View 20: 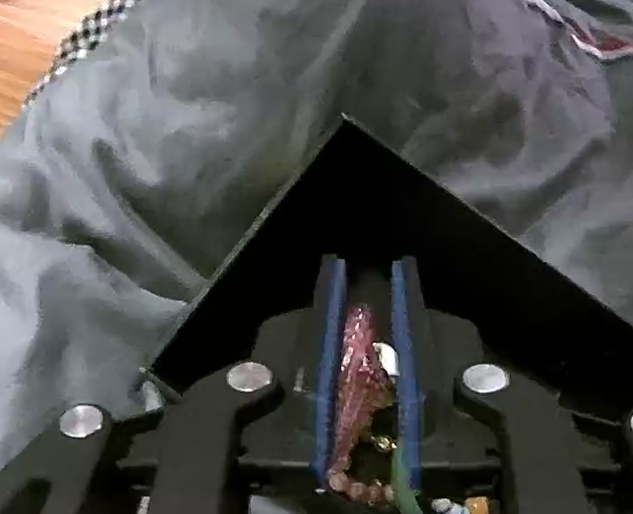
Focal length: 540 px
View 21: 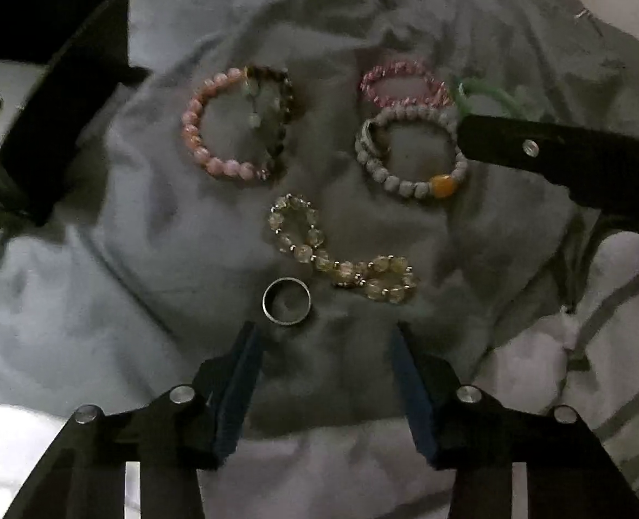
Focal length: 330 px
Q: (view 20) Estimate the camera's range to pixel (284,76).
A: 0.199 m
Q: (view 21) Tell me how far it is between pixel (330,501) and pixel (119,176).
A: 0.162 m
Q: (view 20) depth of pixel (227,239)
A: 0.217 m
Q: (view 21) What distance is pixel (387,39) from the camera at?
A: 0.200 m
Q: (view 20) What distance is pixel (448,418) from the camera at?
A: 0.078 m
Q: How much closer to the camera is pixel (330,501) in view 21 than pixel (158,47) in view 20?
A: 0.090 m
